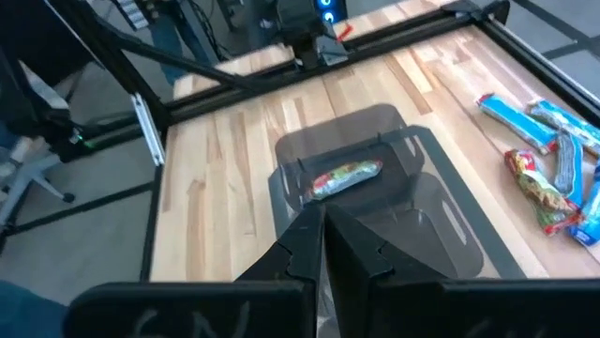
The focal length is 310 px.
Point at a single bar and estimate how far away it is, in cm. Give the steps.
Pixel: (342, 176)
Edges: (334, 168), (344, 189)
Span in the image = √((344 − 334)² + (189 − 168)²) = 23 px
True span ≈ 3.8 cm
Distance = focal length × true span ÷ span in the image = 310 × 3.8 ÷ 23 = 51.2 cm
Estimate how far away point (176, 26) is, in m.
1.655
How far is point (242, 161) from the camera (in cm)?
59.4
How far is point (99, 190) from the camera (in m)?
1.914
